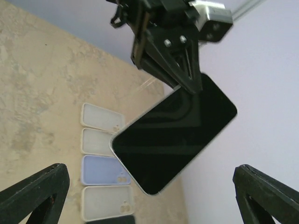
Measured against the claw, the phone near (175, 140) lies right.
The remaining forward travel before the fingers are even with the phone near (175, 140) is 8.5 cm.
